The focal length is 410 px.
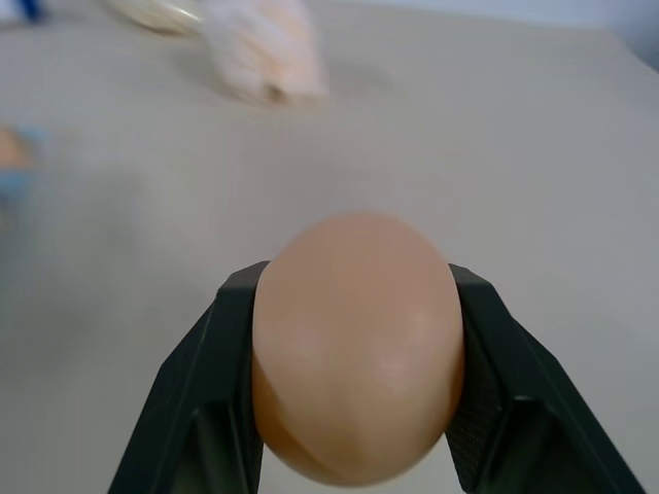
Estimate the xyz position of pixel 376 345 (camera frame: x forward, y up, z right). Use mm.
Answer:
(61, -15, 8)

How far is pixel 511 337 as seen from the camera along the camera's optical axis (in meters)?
0.064

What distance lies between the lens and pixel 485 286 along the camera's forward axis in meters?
0.076

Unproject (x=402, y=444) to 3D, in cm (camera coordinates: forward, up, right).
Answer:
(6.2, -3.0, 1.2)

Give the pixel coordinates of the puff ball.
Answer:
[270, 53]

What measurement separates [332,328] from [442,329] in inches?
0.71

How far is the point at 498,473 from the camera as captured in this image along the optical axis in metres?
0.062

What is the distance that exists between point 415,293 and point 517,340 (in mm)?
17

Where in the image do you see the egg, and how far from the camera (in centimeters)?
(355,345), 6.1 centimeters

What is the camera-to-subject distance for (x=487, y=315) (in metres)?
0.068

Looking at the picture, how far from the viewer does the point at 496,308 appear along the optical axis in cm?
7.0

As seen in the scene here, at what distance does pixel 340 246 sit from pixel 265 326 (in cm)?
1.9

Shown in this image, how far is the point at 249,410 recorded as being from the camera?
0.203 ft

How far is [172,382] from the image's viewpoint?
0.059 m

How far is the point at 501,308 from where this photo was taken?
7.0 cm

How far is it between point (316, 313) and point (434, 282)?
2.1 centimetres
